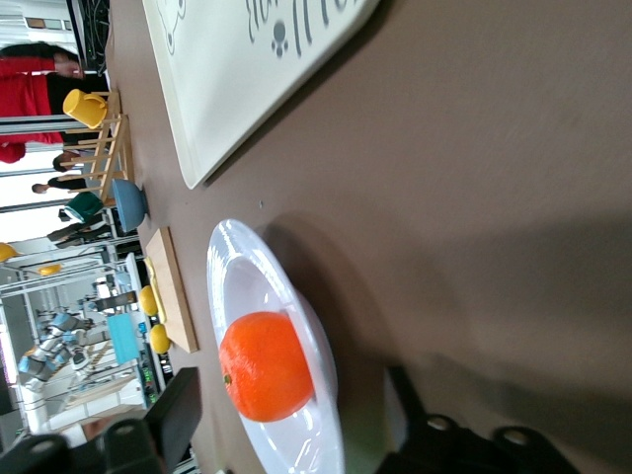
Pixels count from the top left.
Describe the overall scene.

A brown tabletop, seen sideways, holds several pieces of tableware, a wooden board and some fruit, with dark gripper fingers at the edge of the view. Behind it is a bright room with people, large windows and a robot arm.

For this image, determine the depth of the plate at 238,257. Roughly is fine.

29 centimeters.

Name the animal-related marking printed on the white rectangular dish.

A paw print

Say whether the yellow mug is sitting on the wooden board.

No

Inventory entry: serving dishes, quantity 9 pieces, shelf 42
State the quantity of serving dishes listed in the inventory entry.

The entry lists 9 pieces.

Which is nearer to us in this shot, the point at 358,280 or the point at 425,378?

The point at 425,378.

